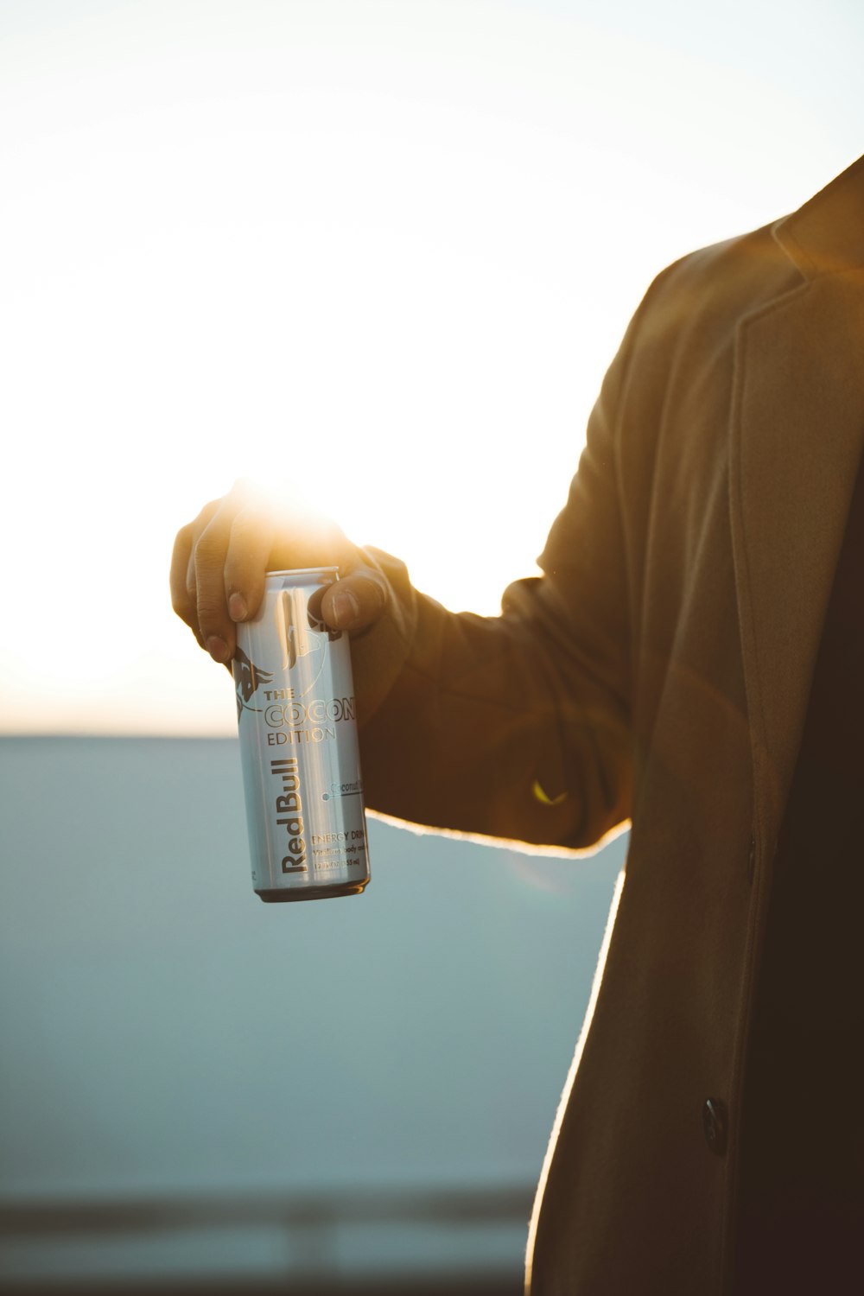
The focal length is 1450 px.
The depth at the aluminum can at (300, 744) is twenty-seven inches.
The spot at (840, 786) appears at a camera distance of twenty-four inches.
Between the aluminum can at (300, 744) and the spot at (840, 1001), the distance is eleven inches.
Judging by eye, the spot at (840, 1001) is twenty-four inches from the camera.
In this image, the depth of the spot at (579, 555) is roughly thirty-one inches.
Going straight from the spot at (579, 555) to the spot at (846, 889) covers ten inches.
